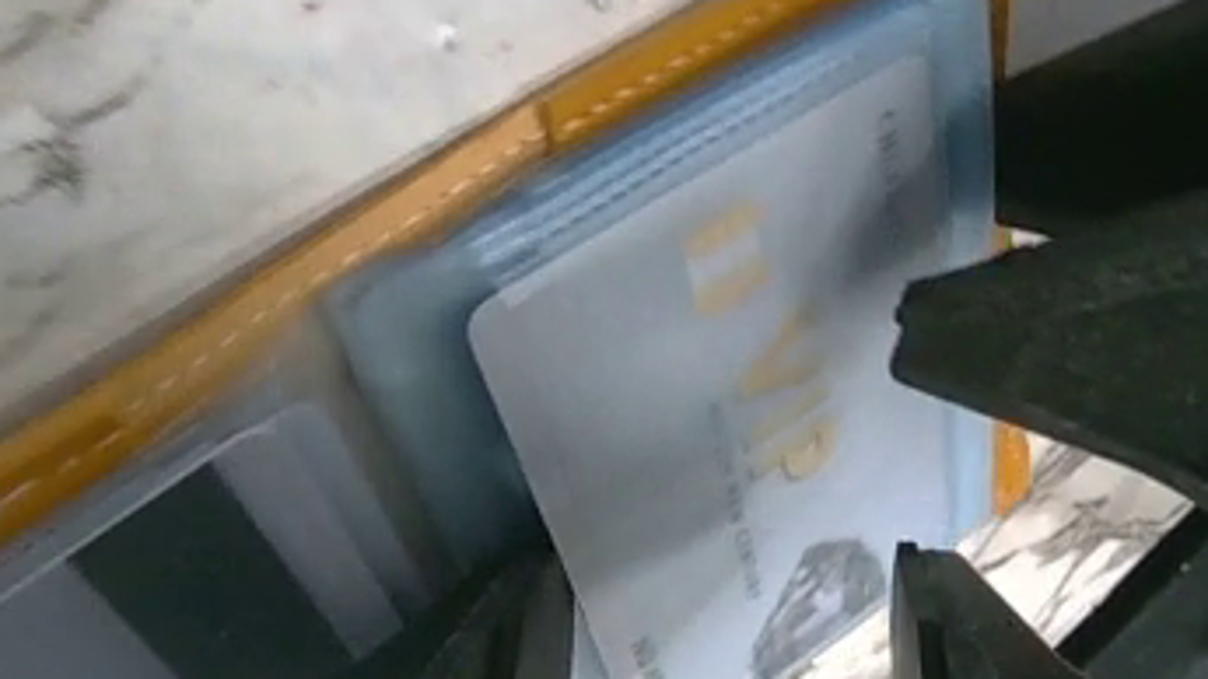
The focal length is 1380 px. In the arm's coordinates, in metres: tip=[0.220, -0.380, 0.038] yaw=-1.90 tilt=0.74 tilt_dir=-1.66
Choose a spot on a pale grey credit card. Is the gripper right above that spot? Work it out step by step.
Pale grey credit card: at (716, 428)
Where the gripper would land: (678, 534)
Gap right in the image: about 0.007 m
Gap up in the image: about 0.012 m
Image right, in the arm's axes = (cos(yaw), sin(yaw)) = (cos(-1.90), sin(-1.90)) = (-0.323, -0.946)
Image up, in the arm's axes = (-sin(yaw), cos(yaw)) = (0.946, -0.323)
Move = gap right * image right + gap up * image up = 0.007 * (-0.323, -0.946) + 0.012 * (0.946, -0.323) = (0.009, -0.010) m
Goal = tip + move = (0.220, -0.380) + (0.009, -0.010) = (0.229, -0.390) m
Distance to move = sqrt(0.009^2 + (-0.010)^2) = 0.013 m
Lined up (within 0.02 m)? 0.013 < 0.02, so yes
